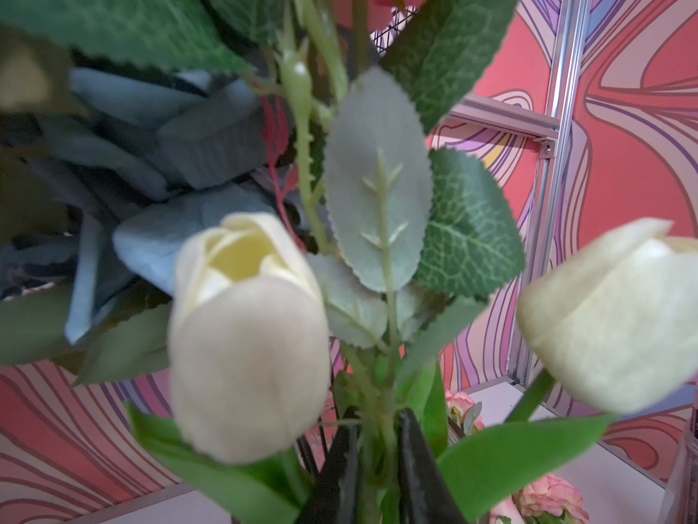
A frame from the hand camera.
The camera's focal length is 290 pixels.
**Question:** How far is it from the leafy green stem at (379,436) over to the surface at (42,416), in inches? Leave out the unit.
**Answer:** 16.0

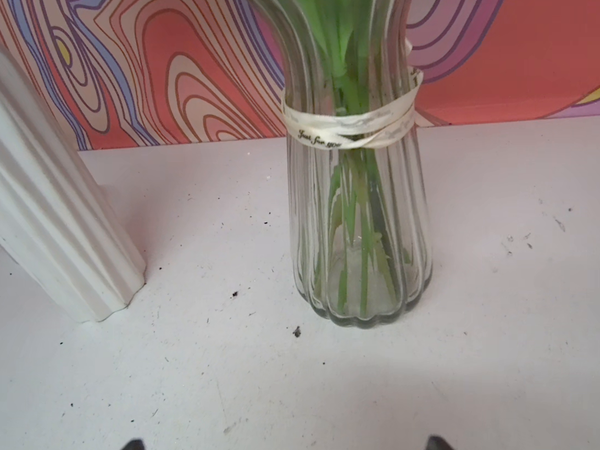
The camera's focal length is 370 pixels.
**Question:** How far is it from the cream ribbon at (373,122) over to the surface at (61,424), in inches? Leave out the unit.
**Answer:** 11.2

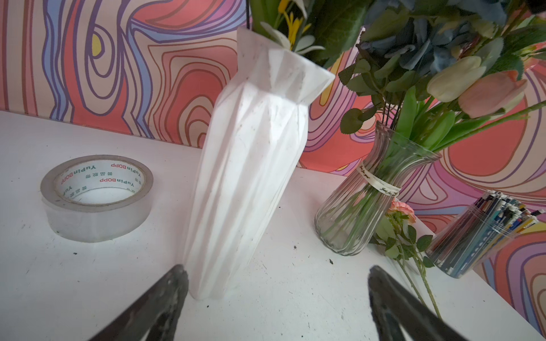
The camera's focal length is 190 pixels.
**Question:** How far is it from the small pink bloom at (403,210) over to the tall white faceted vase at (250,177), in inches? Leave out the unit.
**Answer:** 19.1

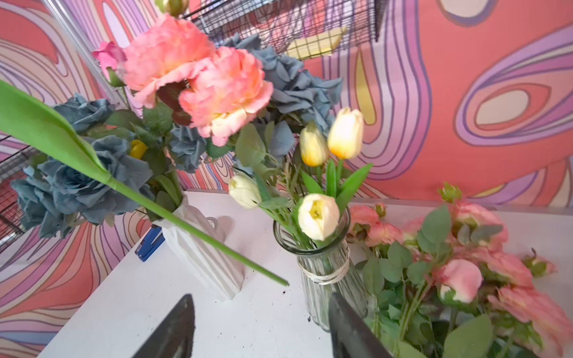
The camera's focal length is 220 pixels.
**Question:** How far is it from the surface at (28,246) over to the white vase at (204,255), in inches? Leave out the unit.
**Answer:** 21.2

